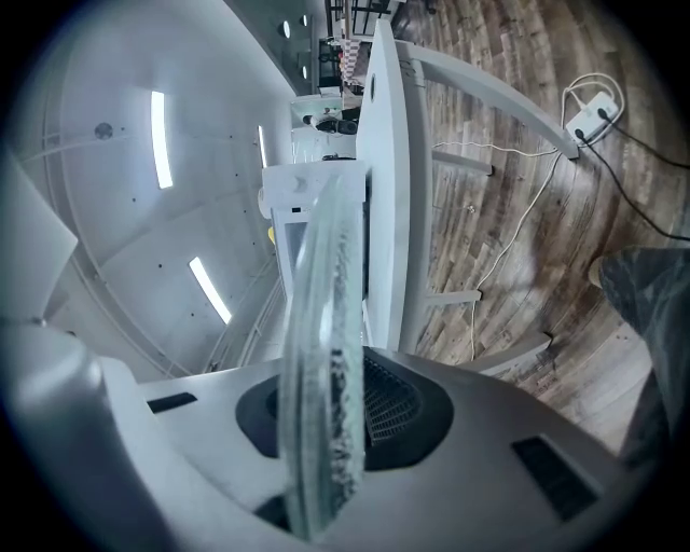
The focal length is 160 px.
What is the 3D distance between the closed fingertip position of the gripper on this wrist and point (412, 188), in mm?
227

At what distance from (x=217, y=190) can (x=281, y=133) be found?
8.619 feet

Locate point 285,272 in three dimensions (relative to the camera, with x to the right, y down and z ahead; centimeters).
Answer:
(-18.1, 0.2, 45.3)

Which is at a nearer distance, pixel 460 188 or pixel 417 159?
pixel 417 159

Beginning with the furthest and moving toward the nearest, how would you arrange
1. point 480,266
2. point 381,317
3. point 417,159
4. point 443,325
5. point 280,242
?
point 443,325, point 480,266, point 280,242, point 381,317, point 417,159

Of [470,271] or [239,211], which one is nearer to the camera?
[470,271]

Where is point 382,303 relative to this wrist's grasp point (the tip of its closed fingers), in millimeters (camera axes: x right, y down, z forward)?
(74, 9, 202)

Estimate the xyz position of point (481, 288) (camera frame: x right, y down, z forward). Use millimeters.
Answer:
(801, 101, 813)

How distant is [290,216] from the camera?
1.295 feet

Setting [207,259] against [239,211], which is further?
[239,211]

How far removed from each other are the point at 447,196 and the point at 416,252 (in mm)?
1184

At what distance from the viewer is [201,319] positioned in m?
2.526

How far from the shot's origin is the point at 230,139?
2864 millimetres

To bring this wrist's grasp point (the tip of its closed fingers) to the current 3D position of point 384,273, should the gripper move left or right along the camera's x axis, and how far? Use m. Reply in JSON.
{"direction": "right", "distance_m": 0.072}

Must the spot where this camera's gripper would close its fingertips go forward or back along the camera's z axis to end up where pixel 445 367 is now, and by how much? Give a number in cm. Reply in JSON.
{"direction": "back", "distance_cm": 3.7}

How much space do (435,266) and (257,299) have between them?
4156 millimetres

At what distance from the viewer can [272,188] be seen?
335mm

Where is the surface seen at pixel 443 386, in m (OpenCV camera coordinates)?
(0.042, 0.050, 0.056)

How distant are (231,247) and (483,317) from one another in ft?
15.619

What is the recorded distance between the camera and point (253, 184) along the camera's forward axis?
4271 millimetres

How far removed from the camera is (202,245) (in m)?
2.659

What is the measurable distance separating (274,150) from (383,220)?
5664mm

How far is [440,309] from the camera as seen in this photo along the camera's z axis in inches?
49.79

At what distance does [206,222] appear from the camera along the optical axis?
2727 mm

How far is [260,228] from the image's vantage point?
4.862 meters

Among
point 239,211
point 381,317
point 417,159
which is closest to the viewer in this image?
point 417,159

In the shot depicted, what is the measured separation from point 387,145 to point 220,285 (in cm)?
426.3
